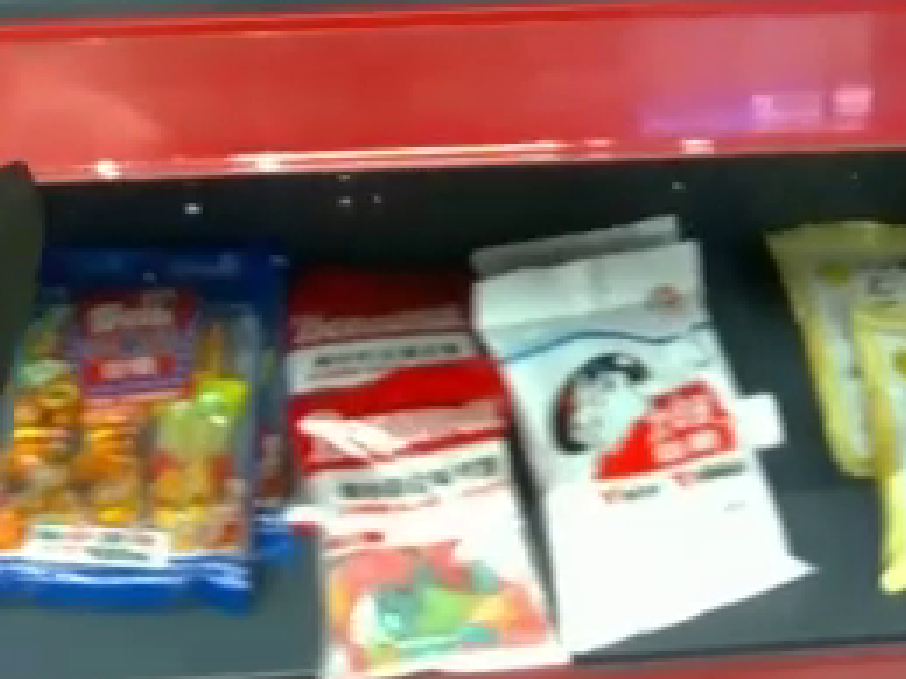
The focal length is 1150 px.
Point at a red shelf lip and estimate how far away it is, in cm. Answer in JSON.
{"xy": [418, 85], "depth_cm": 28.9}
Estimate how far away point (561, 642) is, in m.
0.608
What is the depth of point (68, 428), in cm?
65.1
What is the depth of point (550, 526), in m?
0.632
